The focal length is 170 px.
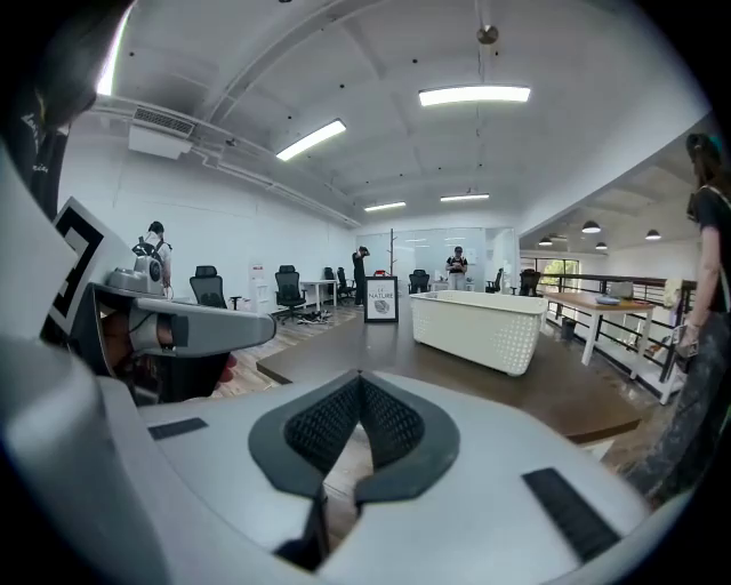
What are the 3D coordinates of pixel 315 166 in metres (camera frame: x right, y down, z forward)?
(-1.176, -3.139, 3.800)

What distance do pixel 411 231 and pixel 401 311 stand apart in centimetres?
501.6

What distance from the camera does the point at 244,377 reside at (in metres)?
1.42

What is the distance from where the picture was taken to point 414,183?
4.48m

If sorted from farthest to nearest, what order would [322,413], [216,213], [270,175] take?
[270,175], [216,213], [322,413]

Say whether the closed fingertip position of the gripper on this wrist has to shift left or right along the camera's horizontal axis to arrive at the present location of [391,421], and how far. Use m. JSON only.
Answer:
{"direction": "right", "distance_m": 0.021}

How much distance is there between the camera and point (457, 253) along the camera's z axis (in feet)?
11.77

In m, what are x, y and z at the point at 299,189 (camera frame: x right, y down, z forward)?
(-1.556, -2.512, 3.854)

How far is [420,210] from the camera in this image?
5.16 meters

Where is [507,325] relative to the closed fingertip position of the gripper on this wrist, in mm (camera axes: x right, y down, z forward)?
(301, 19, 180)

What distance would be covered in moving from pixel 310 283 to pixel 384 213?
359.4cm

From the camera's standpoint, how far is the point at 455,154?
3.07 meters

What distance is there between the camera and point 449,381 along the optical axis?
30.6 centimetres

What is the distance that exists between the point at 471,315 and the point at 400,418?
0.37 m

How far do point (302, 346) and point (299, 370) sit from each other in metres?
0.14

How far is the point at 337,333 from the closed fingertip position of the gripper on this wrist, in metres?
0.53

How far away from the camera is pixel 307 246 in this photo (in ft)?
14.96

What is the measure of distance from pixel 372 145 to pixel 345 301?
4351 millimetres

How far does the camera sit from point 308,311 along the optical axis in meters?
3.98

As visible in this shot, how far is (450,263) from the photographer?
12.189ft

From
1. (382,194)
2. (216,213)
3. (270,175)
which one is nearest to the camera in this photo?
(216,213)

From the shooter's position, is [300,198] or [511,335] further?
[300,198]

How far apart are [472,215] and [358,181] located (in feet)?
11.53

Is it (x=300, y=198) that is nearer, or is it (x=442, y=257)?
(x=300, y=198)

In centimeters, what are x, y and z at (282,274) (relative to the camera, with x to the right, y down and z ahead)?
(-167.6, -31.0, 347.1)

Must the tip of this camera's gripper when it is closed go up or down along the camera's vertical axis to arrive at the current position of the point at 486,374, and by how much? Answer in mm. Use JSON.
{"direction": "down", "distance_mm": 131}

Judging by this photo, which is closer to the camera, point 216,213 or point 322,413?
point 322,413
